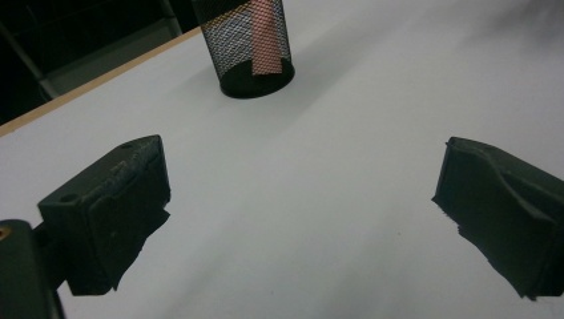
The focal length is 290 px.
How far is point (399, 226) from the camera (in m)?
0.159
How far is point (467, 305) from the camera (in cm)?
12.5
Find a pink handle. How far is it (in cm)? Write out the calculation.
Position in the image: (266, 36)
Endpoints: (253, 38), (276, 36)
Size in pixels = √((276 − 253)² + (38 − 36)²) = 23 px
True size ≈ 2.2 cm
Depth = focal length × true size / size in pixels = 290 × 2.2 / 23 = 27.7 cm
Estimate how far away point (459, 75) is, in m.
0.260
